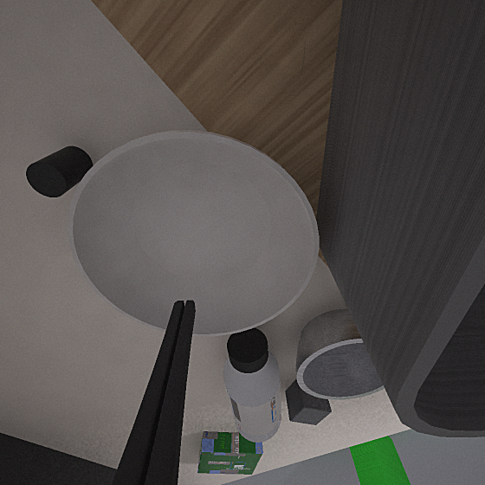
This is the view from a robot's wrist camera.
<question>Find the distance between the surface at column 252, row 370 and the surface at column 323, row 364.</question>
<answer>8.1 cm</answer>
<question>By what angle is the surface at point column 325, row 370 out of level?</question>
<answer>72°</answer>
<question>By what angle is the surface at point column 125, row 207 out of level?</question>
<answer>39°</answer>
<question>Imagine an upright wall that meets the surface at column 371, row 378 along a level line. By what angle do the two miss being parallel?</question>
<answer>11°</answer>
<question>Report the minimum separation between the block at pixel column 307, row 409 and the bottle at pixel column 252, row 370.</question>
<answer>0.8 cm</answer>
